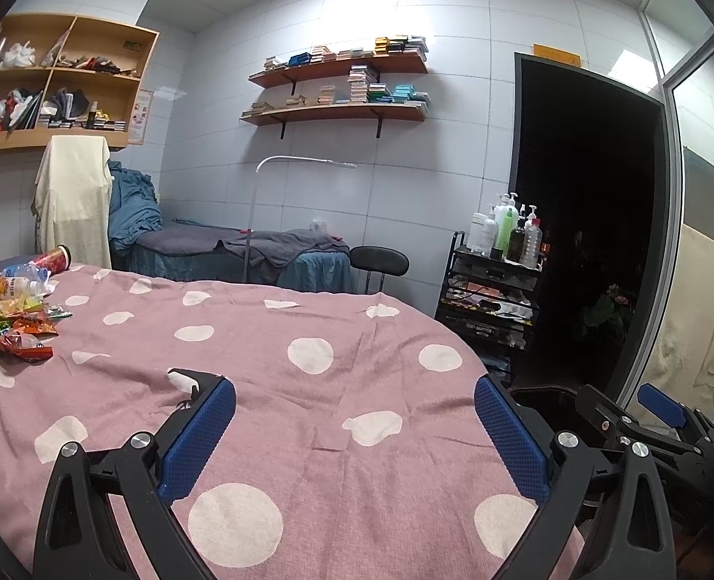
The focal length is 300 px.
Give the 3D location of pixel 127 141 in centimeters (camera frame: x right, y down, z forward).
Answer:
(-148.3, -96.7, 131.9)

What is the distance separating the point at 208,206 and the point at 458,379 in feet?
7.75

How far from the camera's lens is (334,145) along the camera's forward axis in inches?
63.94

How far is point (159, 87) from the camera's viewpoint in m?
2.00

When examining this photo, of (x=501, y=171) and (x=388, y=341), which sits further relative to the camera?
(x=501, y=171)

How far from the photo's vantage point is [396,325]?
507 millimetres

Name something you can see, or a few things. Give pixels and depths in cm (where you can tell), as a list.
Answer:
- black stool (379, 262): 151.5 cm
- red cup (56, 260)
- crushed plastic bottle (24, 279)
- pink polka-dot bed cover (267, 395): 28.7 cm

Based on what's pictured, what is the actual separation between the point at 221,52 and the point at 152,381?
2.98m

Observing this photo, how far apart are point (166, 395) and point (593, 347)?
2634 millimetres

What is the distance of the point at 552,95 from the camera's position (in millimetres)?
1176

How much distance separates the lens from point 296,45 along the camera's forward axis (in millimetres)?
1586

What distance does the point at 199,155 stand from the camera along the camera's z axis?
6.987 feet

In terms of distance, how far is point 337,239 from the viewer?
5.144 feet

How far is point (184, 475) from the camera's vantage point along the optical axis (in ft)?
0.21

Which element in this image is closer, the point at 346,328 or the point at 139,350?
the point at 139,350

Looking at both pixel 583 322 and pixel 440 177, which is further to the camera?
pixel 583 322

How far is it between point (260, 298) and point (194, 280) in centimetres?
86.0

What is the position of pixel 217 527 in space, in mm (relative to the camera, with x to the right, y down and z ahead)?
(-90, 152, 130)
